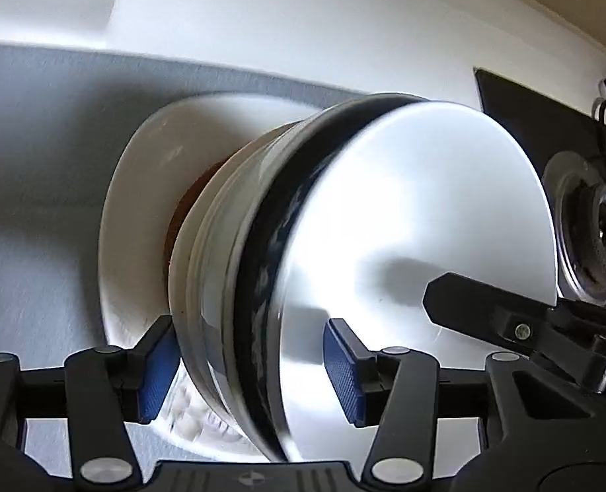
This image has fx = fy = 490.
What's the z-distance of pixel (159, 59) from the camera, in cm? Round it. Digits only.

29

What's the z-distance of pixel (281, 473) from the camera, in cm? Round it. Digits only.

6

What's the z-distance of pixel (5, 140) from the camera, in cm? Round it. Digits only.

24

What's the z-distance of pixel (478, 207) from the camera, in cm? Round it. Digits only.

17

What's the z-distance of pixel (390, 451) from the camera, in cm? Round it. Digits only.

7

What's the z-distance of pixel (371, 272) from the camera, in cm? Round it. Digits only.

17

